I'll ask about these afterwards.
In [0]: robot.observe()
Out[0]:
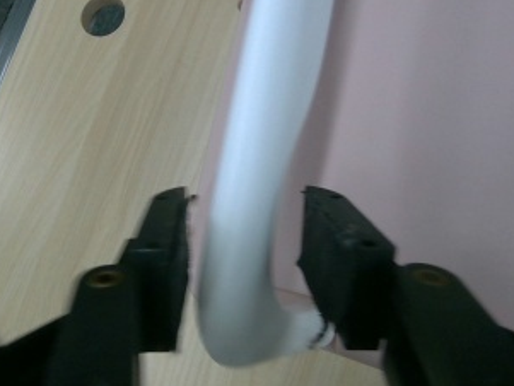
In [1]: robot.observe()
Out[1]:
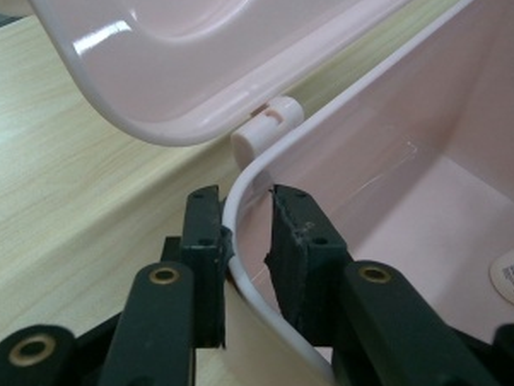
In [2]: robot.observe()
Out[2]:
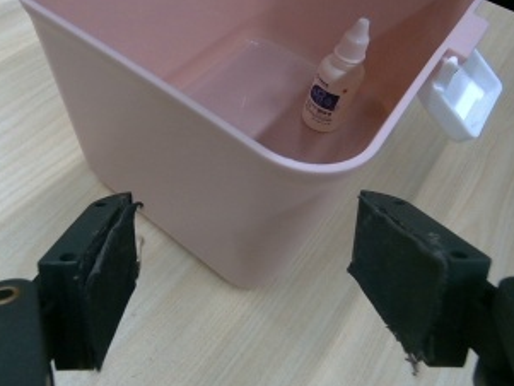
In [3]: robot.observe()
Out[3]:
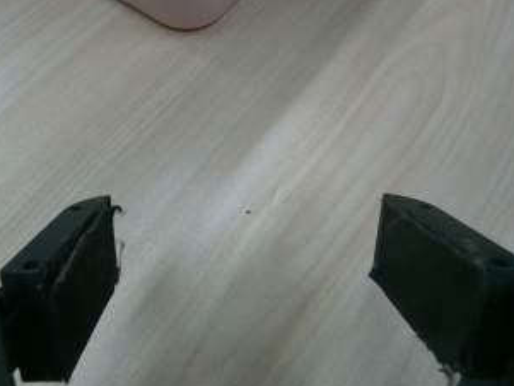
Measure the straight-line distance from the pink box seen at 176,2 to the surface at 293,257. About 11.2 cm apart.
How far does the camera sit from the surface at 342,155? The surface at 342,155 sits about 14.8 cm away.
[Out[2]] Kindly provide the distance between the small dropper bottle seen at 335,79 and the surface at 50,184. Best guess: 20.2 cm.
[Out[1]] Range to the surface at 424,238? 23.6 cm from the camera.
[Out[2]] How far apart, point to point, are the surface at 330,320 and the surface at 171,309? Around 9.0 cm, point to point.
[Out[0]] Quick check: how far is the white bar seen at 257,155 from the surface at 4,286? Straight line: 35.9 cm.
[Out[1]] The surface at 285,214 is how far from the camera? Around 9.1 cm.
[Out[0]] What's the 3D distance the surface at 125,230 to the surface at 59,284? ~8.2 cm
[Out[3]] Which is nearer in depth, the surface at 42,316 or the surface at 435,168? The surface at 42,316 is nearer.
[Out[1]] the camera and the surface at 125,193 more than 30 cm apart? no
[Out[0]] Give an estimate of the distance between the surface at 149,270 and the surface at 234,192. Estimated: 2.9 cm.
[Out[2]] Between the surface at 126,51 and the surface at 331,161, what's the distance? 16.2 cm or so.
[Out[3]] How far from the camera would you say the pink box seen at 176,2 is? 14.9 cm.
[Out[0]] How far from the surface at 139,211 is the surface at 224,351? 26.4 cm or so.
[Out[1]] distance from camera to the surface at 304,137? Somewhere near 10.4 cm.
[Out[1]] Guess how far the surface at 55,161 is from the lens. I'd say 22.9 cm.
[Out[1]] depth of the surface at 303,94 29.4 cm.
